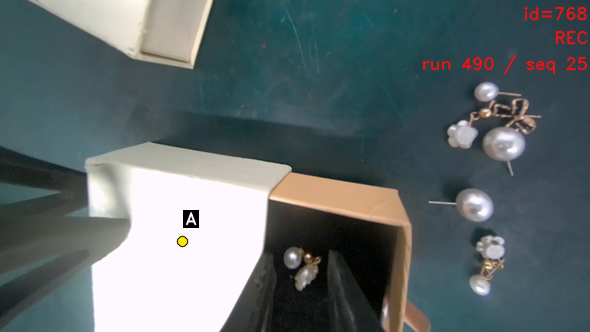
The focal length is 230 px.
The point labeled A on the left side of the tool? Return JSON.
{"estimate": true}
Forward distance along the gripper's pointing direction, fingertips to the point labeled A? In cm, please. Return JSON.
{"estimate_cm": 1}
